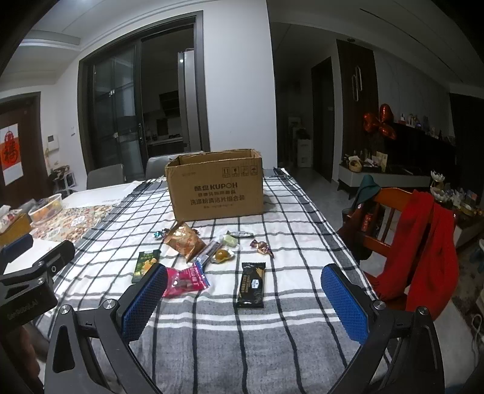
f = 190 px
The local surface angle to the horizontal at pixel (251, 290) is 1°.
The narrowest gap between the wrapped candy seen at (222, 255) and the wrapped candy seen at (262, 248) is 4 cm.
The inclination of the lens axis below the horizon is 23°.
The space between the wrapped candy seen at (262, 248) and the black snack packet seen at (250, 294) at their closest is 4 cm.
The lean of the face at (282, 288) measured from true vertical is 90°.
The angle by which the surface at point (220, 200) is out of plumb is 2°.
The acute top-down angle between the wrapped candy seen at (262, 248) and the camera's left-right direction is 42°.
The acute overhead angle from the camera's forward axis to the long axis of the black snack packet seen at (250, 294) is 8°.
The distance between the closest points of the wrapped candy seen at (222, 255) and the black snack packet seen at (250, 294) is 3 cm.
